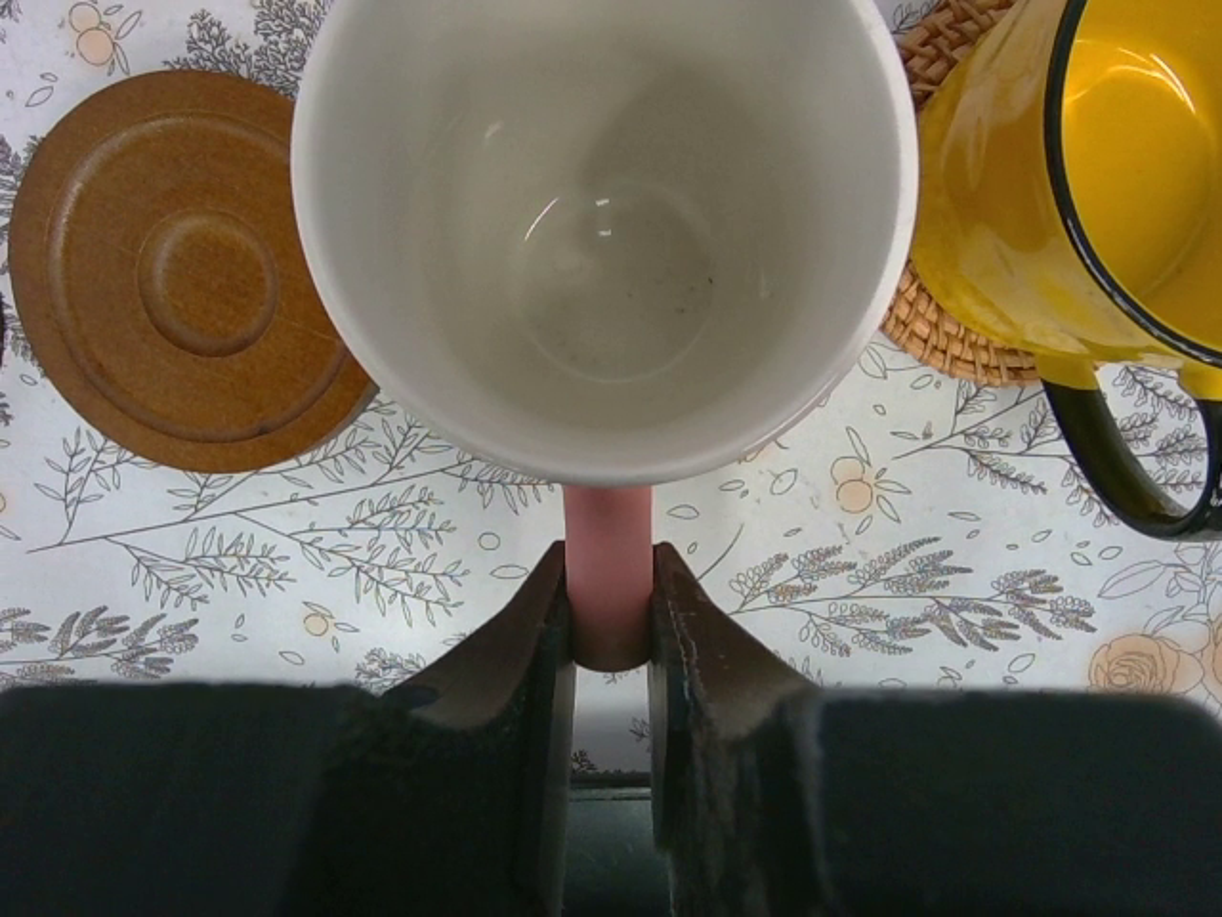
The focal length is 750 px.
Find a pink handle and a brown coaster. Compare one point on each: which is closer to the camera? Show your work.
Pink handle: pixel (608, 524), depth ≈ 12.4 cm
Brown coaster: pixel (172, 314), depth ≈ 21.1 cm
Depths: 12.4 < 21.1
Closer to the camera: pink handle
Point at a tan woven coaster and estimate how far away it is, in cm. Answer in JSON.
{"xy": [940, 42], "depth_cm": 19.3}
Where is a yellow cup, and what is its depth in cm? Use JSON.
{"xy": [1072, 218], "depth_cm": 11.9}
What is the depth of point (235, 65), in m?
0.205
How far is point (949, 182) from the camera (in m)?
0.159
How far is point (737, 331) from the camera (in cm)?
13.8
